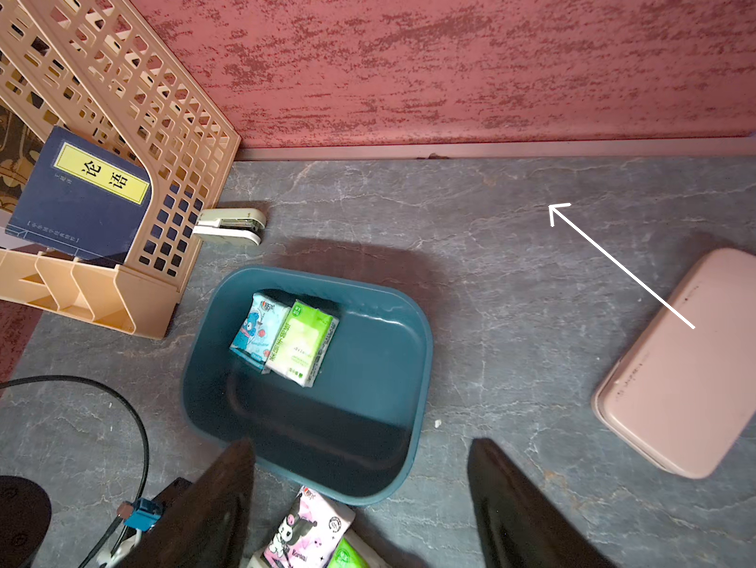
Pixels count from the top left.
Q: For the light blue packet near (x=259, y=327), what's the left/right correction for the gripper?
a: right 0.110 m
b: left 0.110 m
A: b: left 0.110 m
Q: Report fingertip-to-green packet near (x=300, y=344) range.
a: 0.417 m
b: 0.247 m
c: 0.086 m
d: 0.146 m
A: b: 0.247 m
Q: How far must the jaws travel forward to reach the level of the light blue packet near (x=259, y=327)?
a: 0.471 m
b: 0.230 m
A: b: 0.230 m
